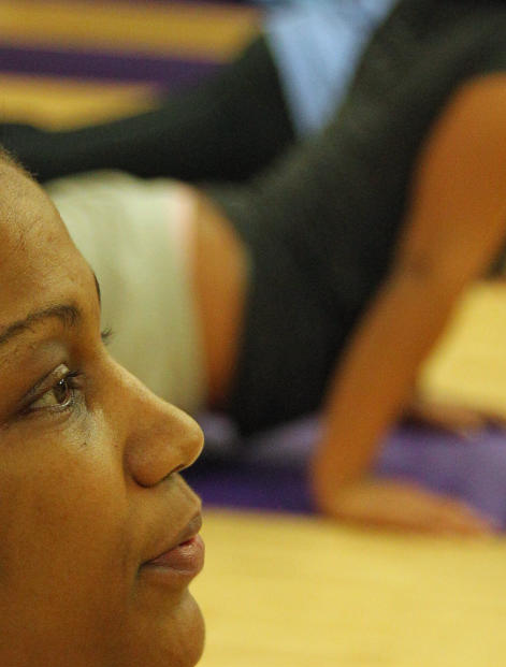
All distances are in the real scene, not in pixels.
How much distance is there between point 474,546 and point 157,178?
37.0 inches

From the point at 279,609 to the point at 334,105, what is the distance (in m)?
1.32

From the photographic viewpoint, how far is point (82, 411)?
134 cm

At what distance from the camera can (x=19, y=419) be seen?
51.0 inches

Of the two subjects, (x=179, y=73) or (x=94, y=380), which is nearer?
(x=94, y=380)

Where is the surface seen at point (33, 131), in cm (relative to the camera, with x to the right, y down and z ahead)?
(-31, -29, 494)

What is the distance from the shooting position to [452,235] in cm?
441

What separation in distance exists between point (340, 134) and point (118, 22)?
22.4 ft

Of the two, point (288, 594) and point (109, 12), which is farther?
point (109, 12)

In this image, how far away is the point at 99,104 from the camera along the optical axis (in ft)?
29.8

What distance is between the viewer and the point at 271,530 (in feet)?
14.9

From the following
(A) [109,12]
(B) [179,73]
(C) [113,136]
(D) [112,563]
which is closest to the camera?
(D) [112,563]

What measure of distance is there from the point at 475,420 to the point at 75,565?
3.91m

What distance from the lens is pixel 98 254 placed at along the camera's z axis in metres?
4.34

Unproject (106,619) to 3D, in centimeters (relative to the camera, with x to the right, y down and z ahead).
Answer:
(-6, 11, 134)

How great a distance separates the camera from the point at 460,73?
444 centimetres

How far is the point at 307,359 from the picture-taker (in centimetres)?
465

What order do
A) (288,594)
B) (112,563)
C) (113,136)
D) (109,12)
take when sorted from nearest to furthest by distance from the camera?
(112,563) → (288,594) → (113,136) → (109,12)

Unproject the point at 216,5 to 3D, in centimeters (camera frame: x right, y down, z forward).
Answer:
(-13, -114, 1212)

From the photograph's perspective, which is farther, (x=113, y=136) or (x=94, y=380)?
(x=113, y=136)

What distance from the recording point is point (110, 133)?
199 inches

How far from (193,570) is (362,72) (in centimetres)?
348

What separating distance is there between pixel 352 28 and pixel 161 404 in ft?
13.3
